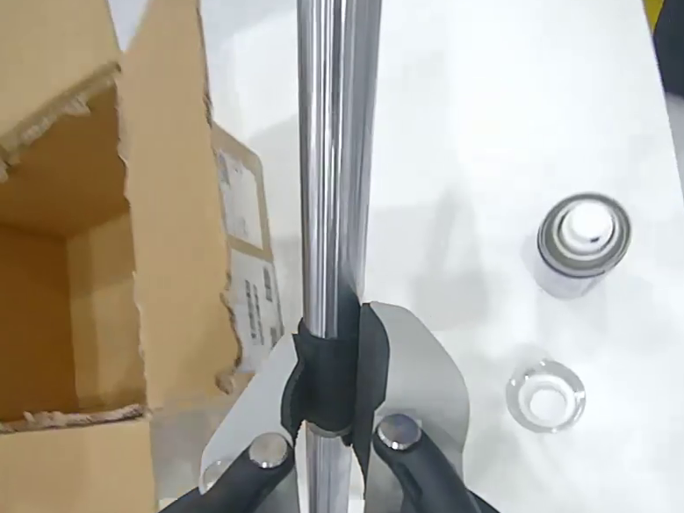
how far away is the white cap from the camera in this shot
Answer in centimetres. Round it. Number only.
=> 21
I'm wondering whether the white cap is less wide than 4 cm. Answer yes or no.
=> yes
